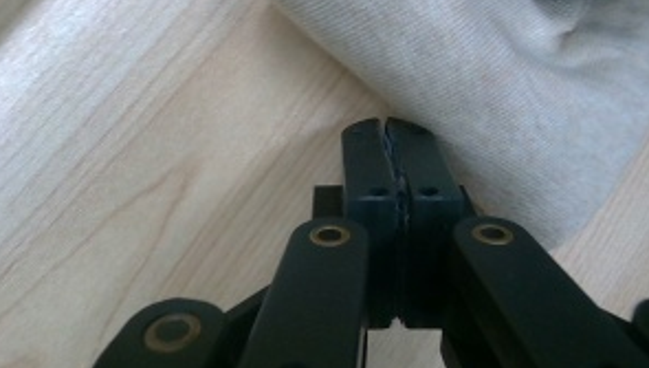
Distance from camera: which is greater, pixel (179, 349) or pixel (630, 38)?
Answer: pixel (630, 38)
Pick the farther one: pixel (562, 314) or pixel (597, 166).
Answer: pixel (597, 166)
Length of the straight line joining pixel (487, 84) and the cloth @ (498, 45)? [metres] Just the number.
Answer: 0.007
